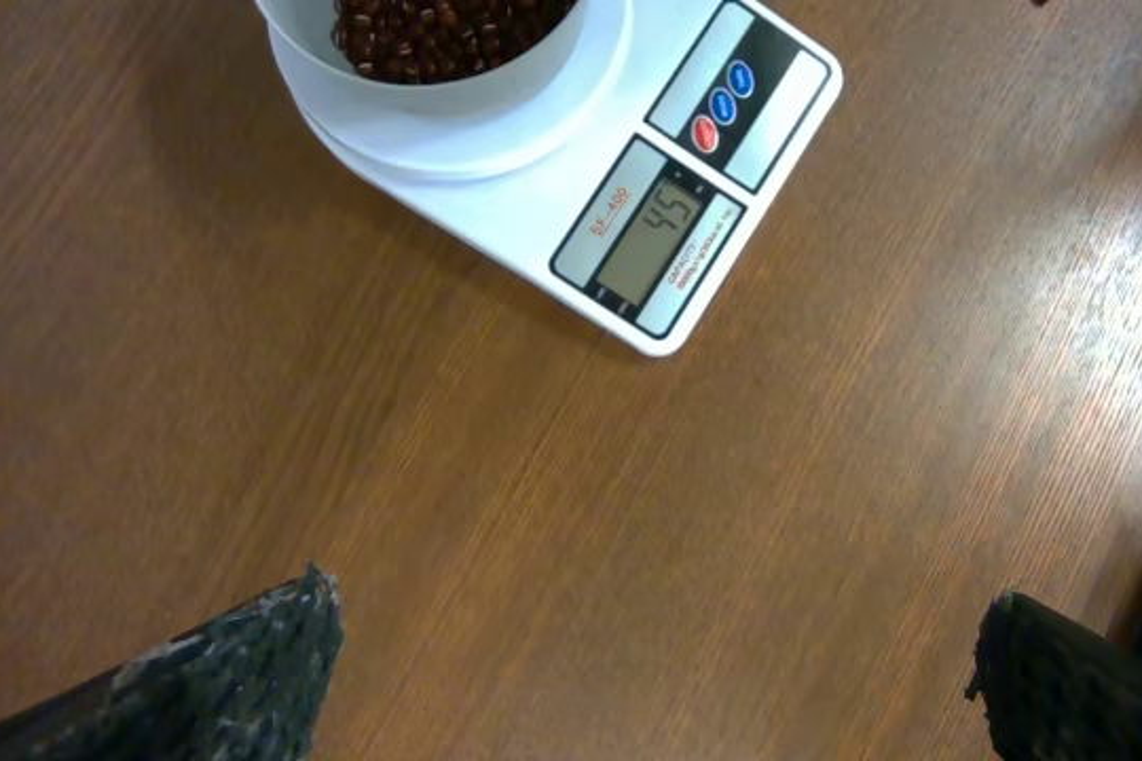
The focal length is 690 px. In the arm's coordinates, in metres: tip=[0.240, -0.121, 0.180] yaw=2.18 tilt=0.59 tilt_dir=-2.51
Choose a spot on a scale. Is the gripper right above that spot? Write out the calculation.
Scale: at (610, 182)
Going straight down, the gripper lands at: (669, 524)
Error right in the picture ≈ -0.026 m
Error up in the picture ≈ 0.138 m
Picture right, in the arm's axes = (cos(yaw), sin(yaw)) = (cos(2.18), sin(2.18)) = (-0.572, 0.820)
Picture up, in the arm's axes = (-sin(yaw), cos(yaw)) = (-0.820, -0.572)
Move = error right * picture right + error up * picture up = -0.026 * (-0.572, 0.820) + 0.138 * (-0.820, -0.572) = (-0.098, -0.100) m
Goal = tip + move = (0.240, -0.121) + (-0.098, -0.100) = (0.142, -0.221) m
Distance to move = sqrt((-0.098)^2 + (-0.100)^2) = 0.140 m
Lined up (within 0.02 m)? 0.140 >= 0.02, so no
